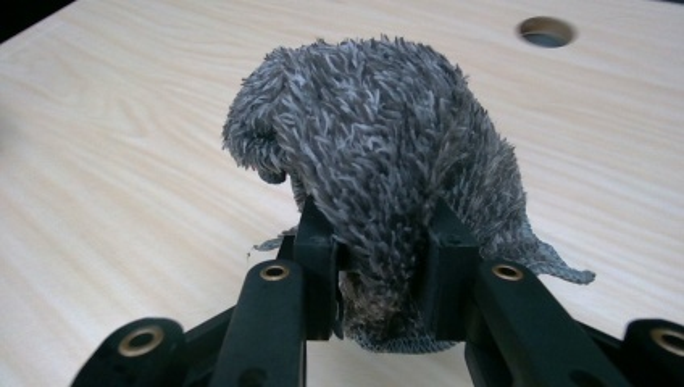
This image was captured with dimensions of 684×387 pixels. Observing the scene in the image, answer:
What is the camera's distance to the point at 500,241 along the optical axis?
11.3 centimetres

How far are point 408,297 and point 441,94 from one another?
4.9cm

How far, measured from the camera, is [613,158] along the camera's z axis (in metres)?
0.240

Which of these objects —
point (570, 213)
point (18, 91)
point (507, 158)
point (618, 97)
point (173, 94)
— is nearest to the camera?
point (507, 158)

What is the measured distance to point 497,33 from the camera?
33.0 centimetres

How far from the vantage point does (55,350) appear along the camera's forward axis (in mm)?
211

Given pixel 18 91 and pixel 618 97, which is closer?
pixel 618 97

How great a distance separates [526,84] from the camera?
0.288 m

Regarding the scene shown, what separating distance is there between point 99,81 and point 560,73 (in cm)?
44.0

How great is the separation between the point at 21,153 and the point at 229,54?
0.686ft

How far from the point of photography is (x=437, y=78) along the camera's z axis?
77 mm

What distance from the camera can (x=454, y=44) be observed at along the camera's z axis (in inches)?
12.87

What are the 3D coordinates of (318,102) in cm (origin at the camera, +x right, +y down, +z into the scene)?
(-0.5, -2.0, 7.6)

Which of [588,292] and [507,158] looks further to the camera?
[588,292]

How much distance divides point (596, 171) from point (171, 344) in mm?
271

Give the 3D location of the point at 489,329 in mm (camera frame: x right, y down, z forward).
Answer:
(27, 25, 63)

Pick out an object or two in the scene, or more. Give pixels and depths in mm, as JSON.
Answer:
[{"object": "cloth", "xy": [379, 152], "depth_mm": 71}]

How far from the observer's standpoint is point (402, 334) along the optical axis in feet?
0.305
